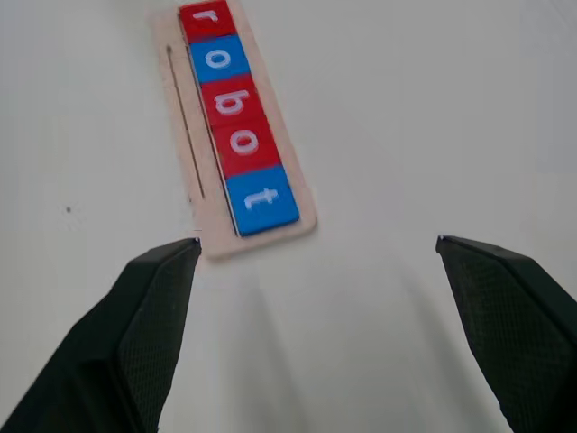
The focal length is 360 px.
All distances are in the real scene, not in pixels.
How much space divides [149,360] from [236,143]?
14.2 centimetres

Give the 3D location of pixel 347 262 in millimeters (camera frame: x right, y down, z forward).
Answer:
(31, 22, 172)

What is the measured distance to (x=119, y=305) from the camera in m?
0.064

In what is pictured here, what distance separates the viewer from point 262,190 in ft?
0.599

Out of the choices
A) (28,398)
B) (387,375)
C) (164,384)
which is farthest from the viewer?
(387,375)

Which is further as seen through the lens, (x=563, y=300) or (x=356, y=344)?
(x=356, y=344)

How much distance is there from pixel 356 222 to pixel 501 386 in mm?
111

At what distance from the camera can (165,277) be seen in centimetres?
7.6

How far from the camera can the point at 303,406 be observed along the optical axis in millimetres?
149

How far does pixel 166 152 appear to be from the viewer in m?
0.192

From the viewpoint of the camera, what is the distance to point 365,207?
0.600 feet

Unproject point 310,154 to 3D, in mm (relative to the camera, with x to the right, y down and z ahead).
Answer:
(15, -34, 194)

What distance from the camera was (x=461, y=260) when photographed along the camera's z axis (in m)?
0.089

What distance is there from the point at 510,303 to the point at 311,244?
0.109 metres

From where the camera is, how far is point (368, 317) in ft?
0.531

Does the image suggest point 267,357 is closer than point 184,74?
Yes

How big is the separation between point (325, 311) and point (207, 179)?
8.9cm

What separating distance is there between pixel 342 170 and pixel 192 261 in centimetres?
11.6

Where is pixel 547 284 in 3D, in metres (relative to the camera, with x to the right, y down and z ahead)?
(0.051, 0.013, 0.068)

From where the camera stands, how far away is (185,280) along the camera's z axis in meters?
0.090

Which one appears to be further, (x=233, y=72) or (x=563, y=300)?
(x=233, y=72)

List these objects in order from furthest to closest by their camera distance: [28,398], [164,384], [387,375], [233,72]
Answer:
[233,72] > [387,375] > [164,384] > [28,398]

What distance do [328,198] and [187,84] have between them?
4.25 inches
